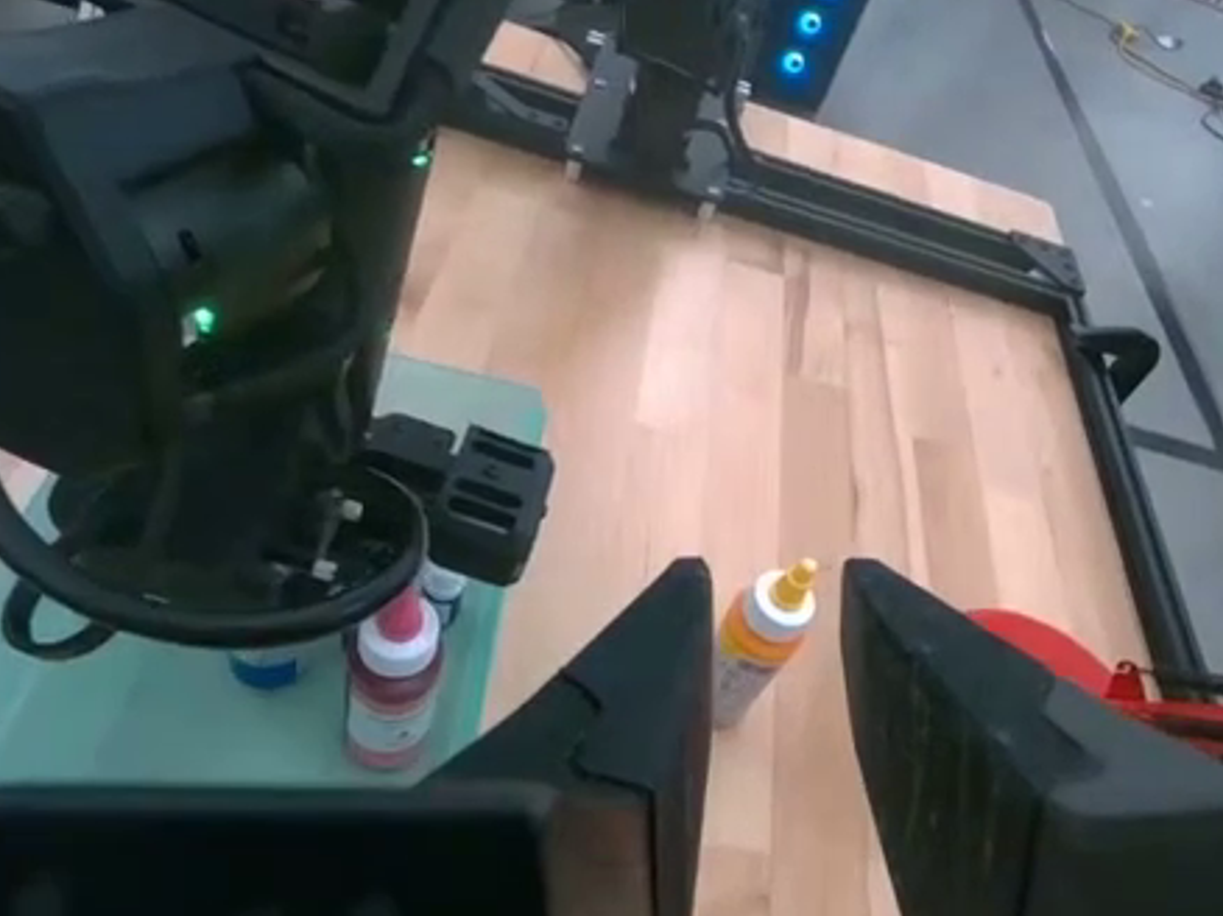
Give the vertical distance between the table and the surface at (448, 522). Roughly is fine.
~15 centimeters.
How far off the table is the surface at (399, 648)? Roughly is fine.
~10 centimeters.
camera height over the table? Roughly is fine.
~39 centimeters.
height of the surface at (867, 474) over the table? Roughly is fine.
~0 centimeters.
